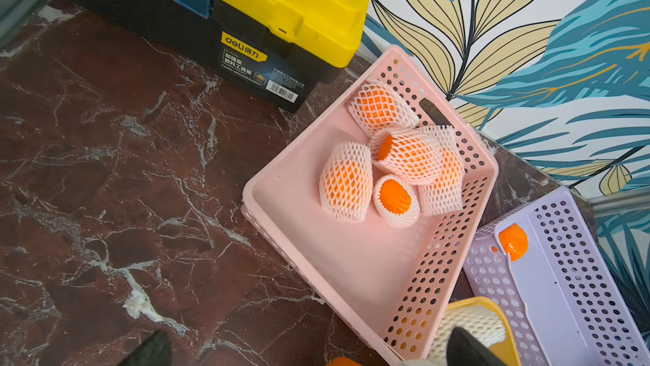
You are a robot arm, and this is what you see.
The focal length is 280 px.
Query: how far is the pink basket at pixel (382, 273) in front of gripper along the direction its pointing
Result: 23.7 centimetres
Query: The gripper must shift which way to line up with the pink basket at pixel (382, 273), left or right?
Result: right
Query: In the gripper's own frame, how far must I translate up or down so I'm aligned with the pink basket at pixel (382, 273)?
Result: 20.0 centimetres down
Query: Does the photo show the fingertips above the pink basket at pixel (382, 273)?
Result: no
